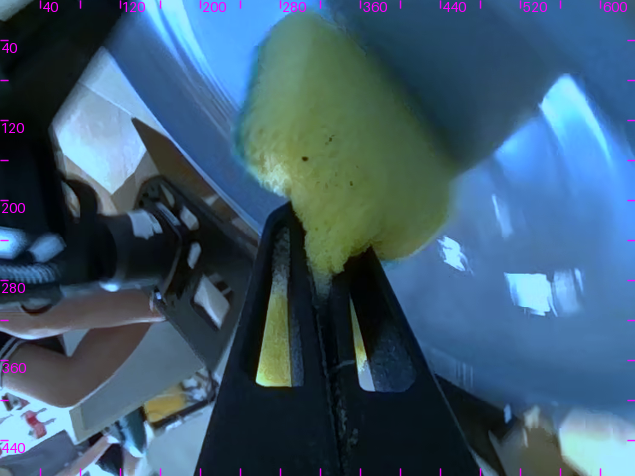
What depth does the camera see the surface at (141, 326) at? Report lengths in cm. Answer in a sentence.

The scene depth at the surface at (141, 326) is 150.2 cm.

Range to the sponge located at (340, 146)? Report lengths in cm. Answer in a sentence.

The distance between the lens and the sponge located at (340, 146) is 11.2 cm.

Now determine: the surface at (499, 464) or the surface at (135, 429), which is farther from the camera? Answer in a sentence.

Of the surface at (499, 464) and the surface at (135, 429), the more remote from the camera is the surface at (135, 429).

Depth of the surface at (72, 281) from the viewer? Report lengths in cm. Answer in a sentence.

Seen from the camera, the surface at (72, 281) lies at a depth of 53.6 cm.

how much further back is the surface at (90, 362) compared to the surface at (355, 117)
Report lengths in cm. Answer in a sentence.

Seen from the camera, the surface at (90, 362) lies further off than the surface at (355, 117) by about 126.5 cm.

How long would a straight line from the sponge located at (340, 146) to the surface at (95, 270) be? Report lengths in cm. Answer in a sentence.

A straight line from the sponge located at (340, 146) to the surface at (95, 270) would be 50.9 cm long.

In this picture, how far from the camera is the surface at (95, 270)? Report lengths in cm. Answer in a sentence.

Along the camera's viewing axis, the surface at (95, 270) is 55.8 cm out.

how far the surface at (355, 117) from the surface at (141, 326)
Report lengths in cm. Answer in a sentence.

The Euclidean distance from the surface at (355, 117) to the surface at (141, 326) measures 150.2 cm.

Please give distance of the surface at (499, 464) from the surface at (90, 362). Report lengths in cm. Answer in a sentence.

Measured point to point, the surface at (499, 464) and the surface at (90, 362) are 118.3 cm apart.

